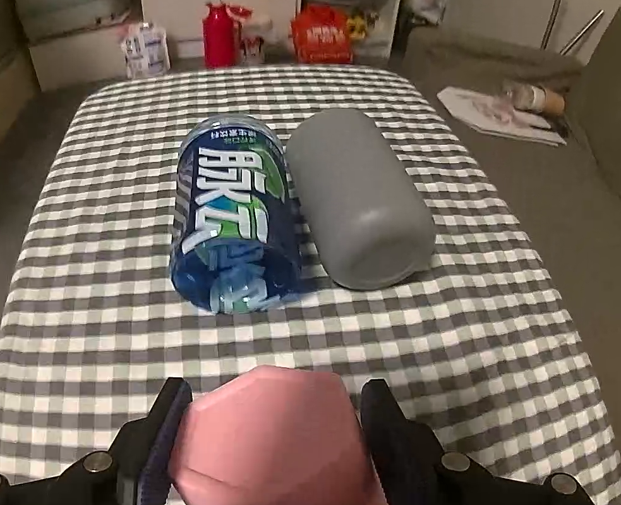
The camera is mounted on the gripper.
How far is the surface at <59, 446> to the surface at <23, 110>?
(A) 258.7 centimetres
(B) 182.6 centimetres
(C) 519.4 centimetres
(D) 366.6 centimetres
B
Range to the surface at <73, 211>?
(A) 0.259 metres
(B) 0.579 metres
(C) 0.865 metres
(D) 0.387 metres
A
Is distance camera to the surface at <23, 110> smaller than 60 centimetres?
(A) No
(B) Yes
A
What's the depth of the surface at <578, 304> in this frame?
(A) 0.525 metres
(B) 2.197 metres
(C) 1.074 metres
A
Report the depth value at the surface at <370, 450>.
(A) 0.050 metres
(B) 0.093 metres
B
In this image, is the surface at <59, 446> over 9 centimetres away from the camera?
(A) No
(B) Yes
B
